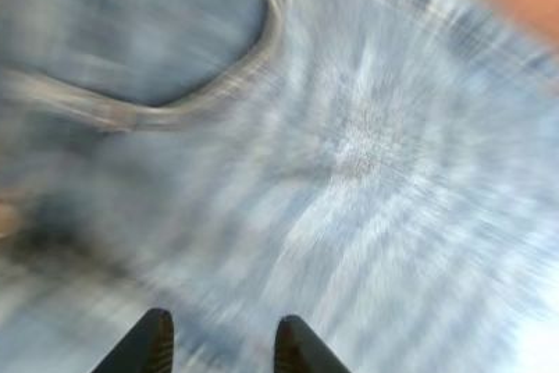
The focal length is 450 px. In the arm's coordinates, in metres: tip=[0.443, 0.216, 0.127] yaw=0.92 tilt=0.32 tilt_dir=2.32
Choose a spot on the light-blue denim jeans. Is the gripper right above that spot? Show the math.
Light-blue denim jeans: at (267, 128)
Going straight down, the gripper lands at: (210, 202)
Offset right in the image ≈ 0.028 m
Offset up in the image ≈ 0.036 m
Image right, in the arm's axes = (cos(yaw), sin(yaw)) = (cos(0.92), sin(0.92)) = (0.606, 0.796)
Image up, in the arm's axes = (-sin(yaw), cos(yaw)) = (-0.796, 0.606)
Move = offset right × image right + offset up × image up = 0.028 × (0.606, 0.796) + 0.036 × (-0.796, 0.606) = (-0.012, 0.044) m
Target = tip + move = (0.443, 0.216) + (-0.012, 0.044) = (0.431, 0.260) m
Length of the move = √((-0.012)² + 0.044²) = 0.046 m
Lined up (within 0.02 m)? 0.046 ≥ 0.02, so no
